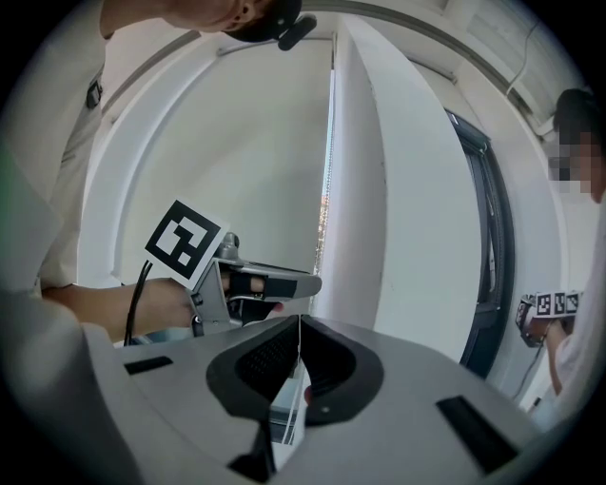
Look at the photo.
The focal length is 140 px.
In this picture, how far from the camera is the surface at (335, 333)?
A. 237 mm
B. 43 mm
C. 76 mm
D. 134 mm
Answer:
C. 76 mm
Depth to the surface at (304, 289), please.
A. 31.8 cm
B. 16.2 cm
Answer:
B. 16.2 cm
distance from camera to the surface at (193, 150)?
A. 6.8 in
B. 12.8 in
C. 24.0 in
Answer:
B. 12.8 in
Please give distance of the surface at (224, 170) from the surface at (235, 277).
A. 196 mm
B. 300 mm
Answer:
B. 300 mm
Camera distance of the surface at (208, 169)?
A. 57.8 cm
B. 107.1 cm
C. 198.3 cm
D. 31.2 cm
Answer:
D. 31.2 cm
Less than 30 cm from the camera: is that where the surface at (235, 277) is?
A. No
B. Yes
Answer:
B. Yes
